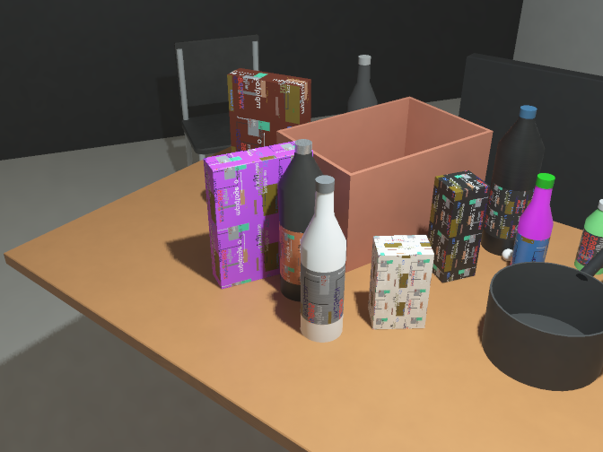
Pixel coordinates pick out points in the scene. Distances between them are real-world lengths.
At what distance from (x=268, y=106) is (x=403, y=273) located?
607mm

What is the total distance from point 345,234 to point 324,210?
263mm

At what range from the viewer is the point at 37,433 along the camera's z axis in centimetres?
210.3

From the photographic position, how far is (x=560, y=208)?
2.594m

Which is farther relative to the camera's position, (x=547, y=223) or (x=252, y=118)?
(x=252, y=118)

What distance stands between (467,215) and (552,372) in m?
0.328

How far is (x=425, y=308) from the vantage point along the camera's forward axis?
1.144 metres

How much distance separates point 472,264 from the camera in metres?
1.288

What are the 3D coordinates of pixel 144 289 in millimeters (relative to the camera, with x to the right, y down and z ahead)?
(-312, 125, 1262)

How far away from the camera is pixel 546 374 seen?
1023 millimetres

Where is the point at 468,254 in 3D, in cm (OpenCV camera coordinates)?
(32.7, 5.5, 127.0)

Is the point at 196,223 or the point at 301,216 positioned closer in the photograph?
the point at 301,216

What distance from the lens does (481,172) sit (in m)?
1.423

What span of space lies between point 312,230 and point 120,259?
0.513 metres

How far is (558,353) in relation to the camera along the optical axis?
3.272 ft

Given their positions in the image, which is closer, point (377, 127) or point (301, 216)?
point (301, 216)

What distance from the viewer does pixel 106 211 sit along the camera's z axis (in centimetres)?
152.8
